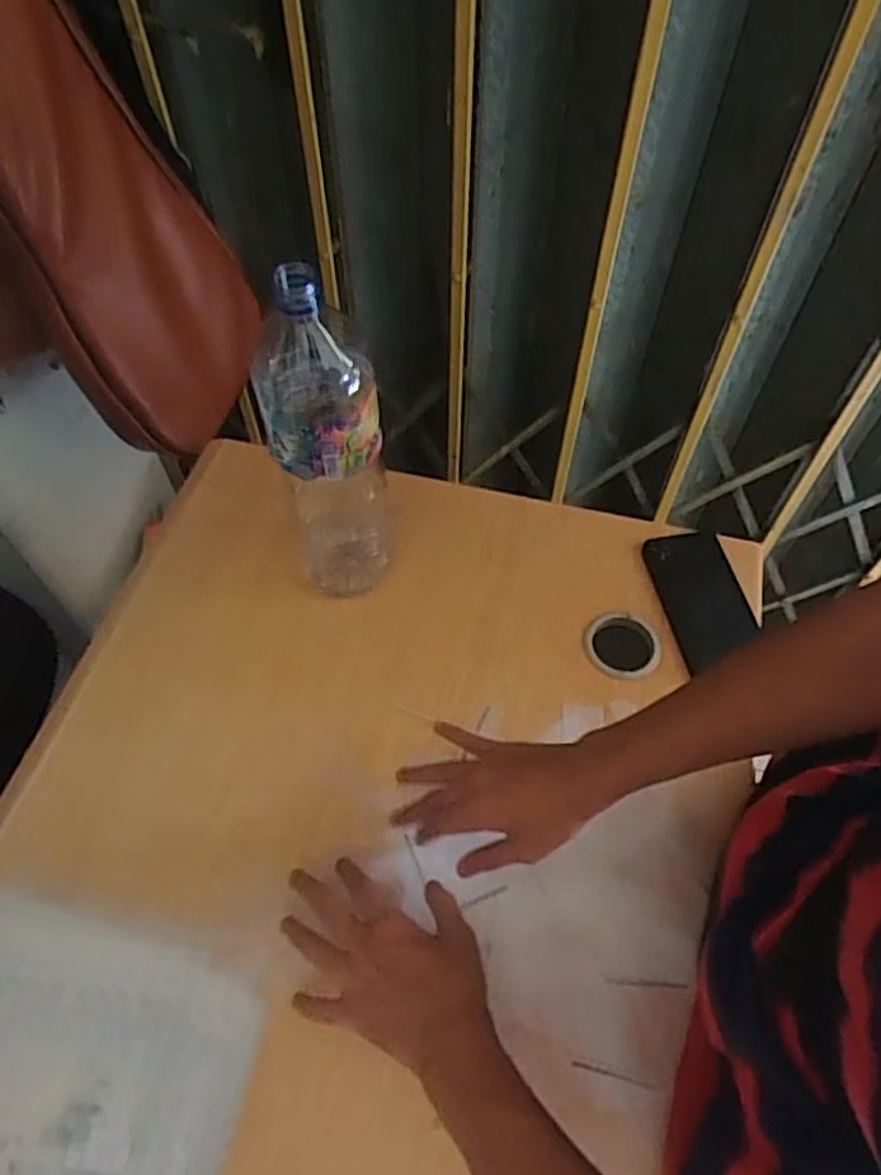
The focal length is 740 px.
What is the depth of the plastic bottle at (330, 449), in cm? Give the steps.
Endpoints: (282, 263), (363, 593)
Real size: about 27.3 cm
Size in the image = sqrt((363 - 282)^2 + (593 - 263)^2) = 340 px
Depth = focal length * real size / size in the image = 740 * 27.3 / 340 = 59.4 cm
